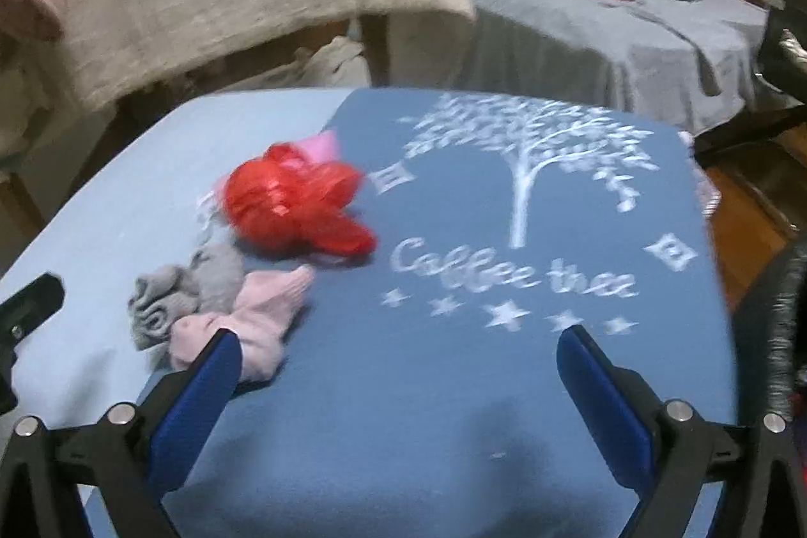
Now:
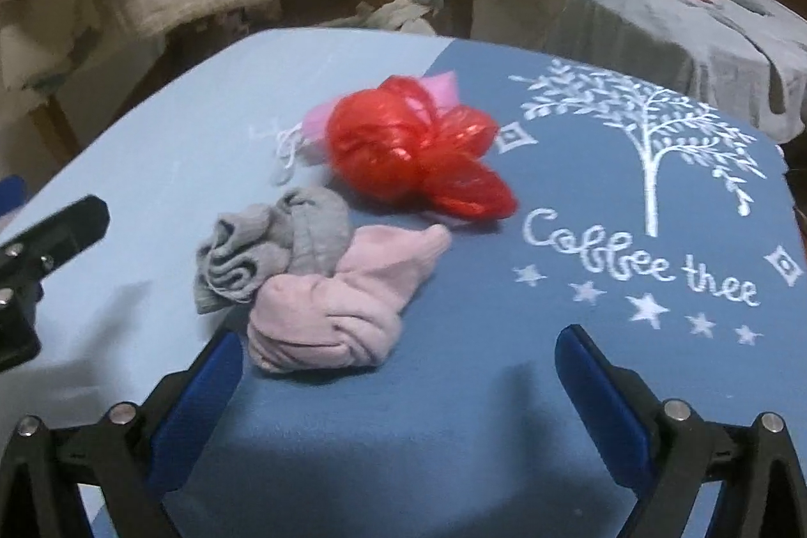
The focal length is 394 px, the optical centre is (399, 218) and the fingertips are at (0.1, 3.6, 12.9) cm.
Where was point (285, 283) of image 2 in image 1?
[189, 321]
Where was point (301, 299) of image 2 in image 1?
[200, 332]
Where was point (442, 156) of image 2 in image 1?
[306, 209]
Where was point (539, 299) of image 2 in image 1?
[402, 317]
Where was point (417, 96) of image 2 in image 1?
[296, 158]
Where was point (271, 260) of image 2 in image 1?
[179, 305]
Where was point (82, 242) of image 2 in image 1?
[44, 313]
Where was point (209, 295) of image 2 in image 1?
[141, 335]
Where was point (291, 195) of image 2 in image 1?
[199, 254]
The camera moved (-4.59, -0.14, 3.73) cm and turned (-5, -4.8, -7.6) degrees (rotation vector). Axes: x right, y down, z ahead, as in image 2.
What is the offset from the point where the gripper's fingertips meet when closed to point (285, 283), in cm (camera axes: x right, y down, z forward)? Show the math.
Same point in image 1: (189, 321)
Lens distortion: too large to triangulate
Depth ≈ 12.0 cm
Right of the camera ≈ -3.6 cm
Down from the camera ≈ 2.1 cm
From the fingertips = (right, down, depth) - fingertips = (-3.6, 2.1, 12.0) - (0.1, 3.6, 12.9) = (-3.7, -1.5, -0.9) cm
If I closed now, would that point be between the fingertips? maybe
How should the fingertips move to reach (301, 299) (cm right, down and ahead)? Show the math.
Same point in image 1: (200, 332)
Lens distortion: too large to triangulate
Depth ≈ 11.7 cm
Right of the camera = (x - centre x) × depth / focal length = (301 - 399) × 11.7 / 394 = -2.9 cm
Down from the camera = (y - centre y) × depth / focal length = (299 - 218) × 11.7 / 394 = 2.4 cm
From the fingertips = (right, down, depth) - fingertips = (-2.9, 2.4, 11.7) - (0.1, 3.6, 12.9) = (-3.0, -1.2, -1.2) cm
If I closed now, would that point be between the fingertips? maybe
